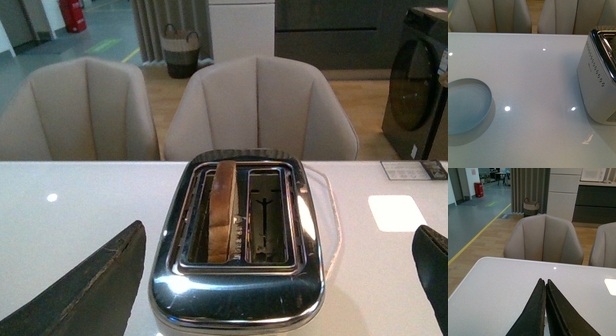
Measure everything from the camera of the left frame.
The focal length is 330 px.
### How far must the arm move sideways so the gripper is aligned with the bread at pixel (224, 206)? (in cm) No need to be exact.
Something like 3 centimeters to the left.

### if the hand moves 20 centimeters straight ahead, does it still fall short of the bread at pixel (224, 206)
no

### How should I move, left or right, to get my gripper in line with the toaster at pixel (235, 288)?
Confirmed: left.

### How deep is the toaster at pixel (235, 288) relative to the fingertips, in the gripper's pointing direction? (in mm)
Close to 102 millimeters.

